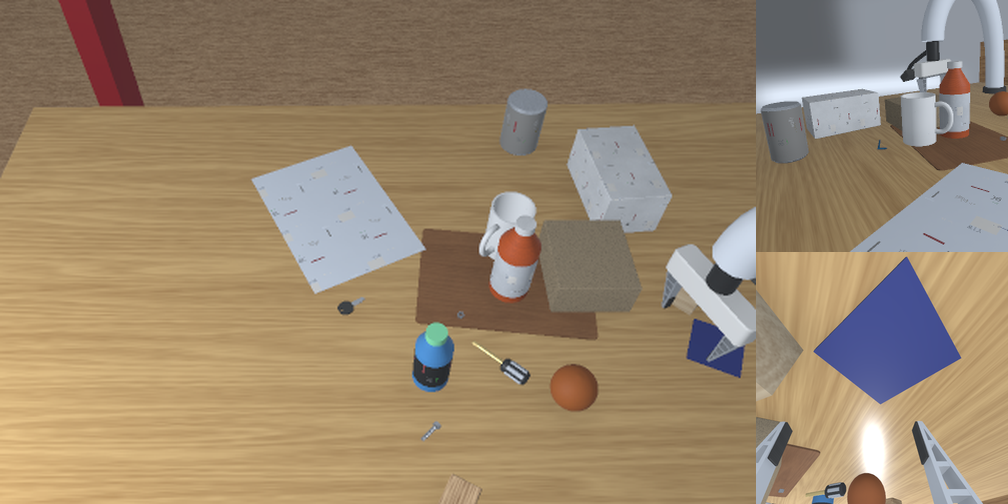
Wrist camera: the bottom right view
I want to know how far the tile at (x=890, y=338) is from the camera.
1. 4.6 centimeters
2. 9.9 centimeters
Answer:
2
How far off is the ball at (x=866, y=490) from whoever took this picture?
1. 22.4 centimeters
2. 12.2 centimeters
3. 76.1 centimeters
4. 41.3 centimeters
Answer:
1
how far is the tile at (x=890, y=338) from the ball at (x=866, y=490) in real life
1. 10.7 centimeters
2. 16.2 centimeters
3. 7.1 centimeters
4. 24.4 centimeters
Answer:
4
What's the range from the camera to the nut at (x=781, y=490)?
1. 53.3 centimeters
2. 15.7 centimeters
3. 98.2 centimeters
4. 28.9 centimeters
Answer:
4
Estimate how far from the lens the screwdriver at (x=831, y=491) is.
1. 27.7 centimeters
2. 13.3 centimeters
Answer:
1
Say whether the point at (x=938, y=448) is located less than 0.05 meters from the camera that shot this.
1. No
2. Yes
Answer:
1
